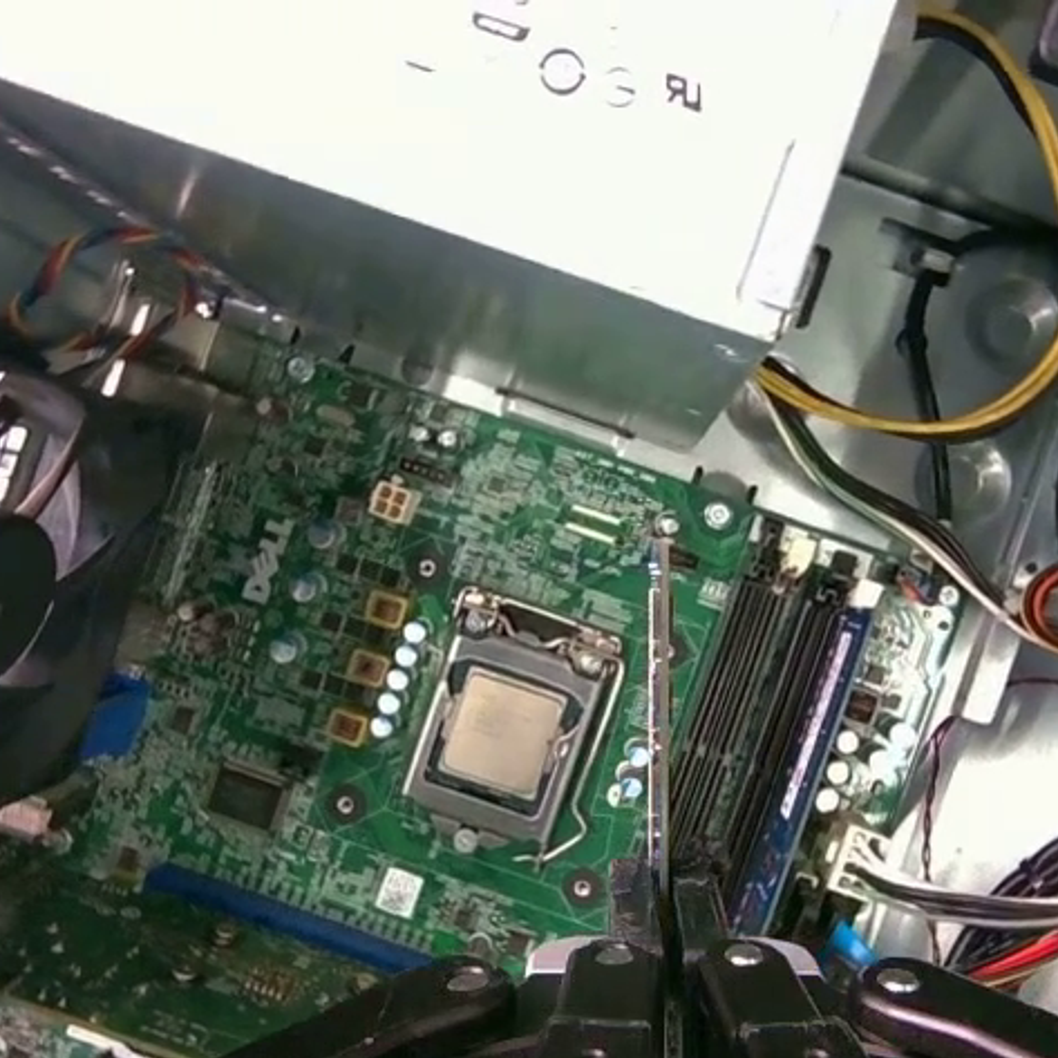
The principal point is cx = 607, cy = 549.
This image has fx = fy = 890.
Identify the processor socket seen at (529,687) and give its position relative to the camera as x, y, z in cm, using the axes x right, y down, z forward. (-2.3, 4.1, 26.1)
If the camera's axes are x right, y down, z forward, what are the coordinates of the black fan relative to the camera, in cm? (-11.7, 0.8, 17.3)
